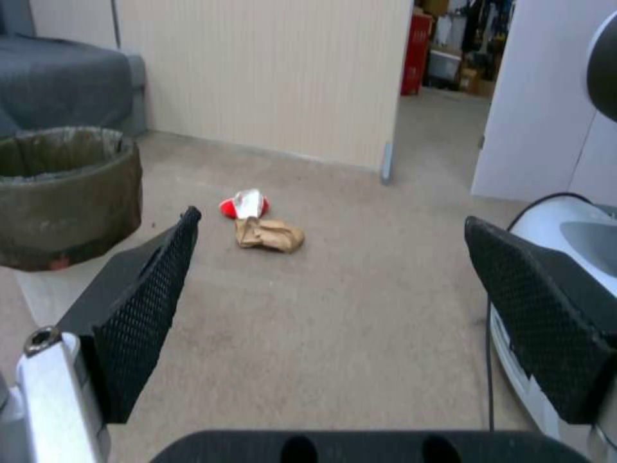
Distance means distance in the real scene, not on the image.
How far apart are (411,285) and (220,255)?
1.724 ft

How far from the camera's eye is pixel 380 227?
3.555 feet

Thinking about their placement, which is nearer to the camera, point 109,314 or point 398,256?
point 109,314

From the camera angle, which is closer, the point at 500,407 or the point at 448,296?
the point at 500,407

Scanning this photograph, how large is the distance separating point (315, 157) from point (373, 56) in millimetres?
425

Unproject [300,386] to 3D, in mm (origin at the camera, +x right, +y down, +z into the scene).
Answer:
(-18, 217, 587)

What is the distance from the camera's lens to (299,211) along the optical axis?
1.112 m

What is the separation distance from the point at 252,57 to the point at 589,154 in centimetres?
143.8

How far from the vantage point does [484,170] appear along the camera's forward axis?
1.352 m

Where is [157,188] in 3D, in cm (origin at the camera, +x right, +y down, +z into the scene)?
(-55.7, -11.8, 114.7)

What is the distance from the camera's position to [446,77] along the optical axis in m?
3.985

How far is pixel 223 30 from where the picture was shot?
1417 millimetres

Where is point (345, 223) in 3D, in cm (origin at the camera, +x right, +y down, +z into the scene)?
(12.2, -2.0, 108.5)

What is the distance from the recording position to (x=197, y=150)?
147.5cm

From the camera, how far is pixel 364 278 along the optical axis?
85.5 centimetres

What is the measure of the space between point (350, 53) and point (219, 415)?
3.973 feet

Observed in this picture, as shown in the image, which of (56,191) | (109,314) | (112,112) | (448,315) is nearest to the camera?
(109,314)

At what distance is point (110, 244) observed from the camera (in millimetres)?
595

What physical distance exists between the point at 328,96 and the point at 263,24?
1.198 ft

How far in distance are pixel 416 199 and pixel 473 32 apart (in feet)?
16.201

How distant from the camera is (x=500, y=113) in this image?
1.266 m

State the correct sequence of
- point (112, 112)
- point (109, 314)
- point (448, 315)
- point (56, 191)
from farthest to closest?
point (112, 112)
point (448, 315)
point (56, 191)
point (109, 314)

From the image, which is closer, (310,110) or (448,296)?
(448,296)
